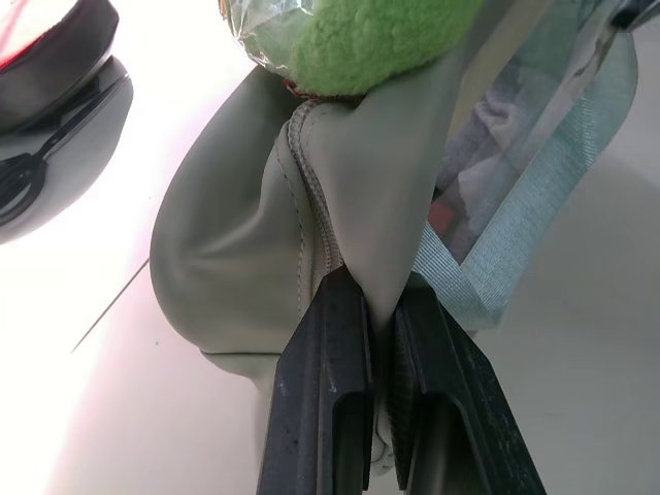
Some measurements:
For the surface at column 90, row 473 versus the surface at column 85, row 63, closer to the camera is the surface at column 90, row 473.
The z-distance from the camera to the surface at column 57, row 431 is 8.3 inches.
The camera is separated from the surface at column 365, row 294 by 3.1 inches.
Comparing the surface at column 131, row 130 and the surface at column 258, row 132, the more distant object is the surface at column 131, row 130.
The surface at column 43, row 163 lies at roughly 12.3 inches from the camera.
